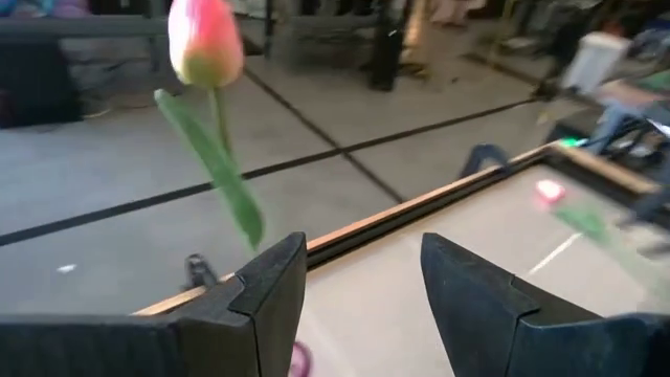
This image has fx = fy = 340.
Checking: how far is the vase at <302, 361> from my camera right now? Use a full sentence.
The range from the camera to the vase at <302, 361> is 0.35 metres.

Checking: how far is the spot at pixel <126, 146> from my camera right now? Use a full sentence.
The range from the camera to the spot at pixel <126, 146> is 2.09 metres.

Checking: how far is the spot at pixel <341, 79> from my camera right now? Use a full sentence.
The range from the camera to the spot at pixel <341, 79> is 3.54 metres.

Checking: how far is the spot at pixel <613, 42> from my camera right now? Use a full sentence.
The range from the camera to the spot at pixel <613, 42> is 3.37 metres.

Checking: how far is the spot at pixel <39, 105> from my camera right now? Use a full sentence.
The range from the camera to the spot at pixel <39, 105> is 2.13 metres.

